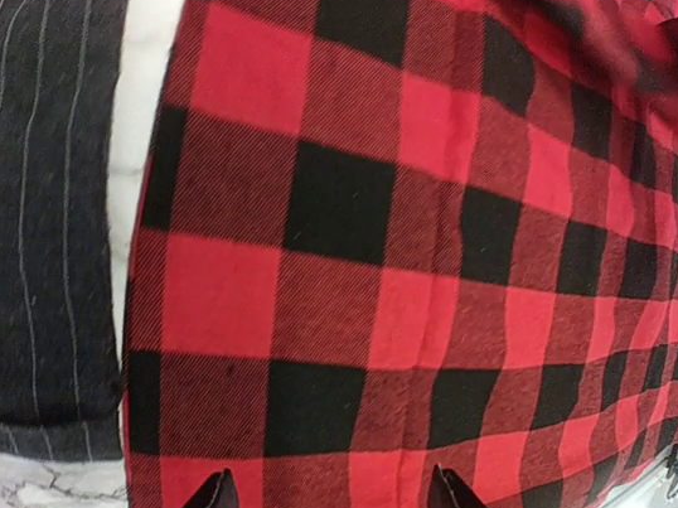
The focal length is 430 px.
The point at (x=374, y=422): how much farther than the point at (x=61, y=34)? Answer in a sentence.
Seen from the camera, the point at (x=374, y=422) lies further off than the point at (x=61, y=34) by about 8 cm.

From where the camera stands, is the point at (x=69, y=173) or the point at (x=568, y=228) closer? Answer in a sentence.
Of the point at (x=69, y=173) and the point at (x=568, y=228), the lower depth value goes to the point at (x=69, y=173).

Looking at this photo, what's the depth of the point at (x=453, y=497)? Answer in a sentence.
From where the picture was taken, the point at (x=453, y=497) is about 7 cm away.

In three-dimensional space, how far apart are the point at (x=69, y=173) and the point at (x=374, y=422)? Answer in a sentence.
The real-world distance between the point at (x=69, y=173) and the point at (x=374, y=422) is approximately 14 cm.

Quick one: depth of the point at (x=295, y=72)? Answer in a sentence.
The distance from the camera to the point at (x=295, y=72) is 14 cm.

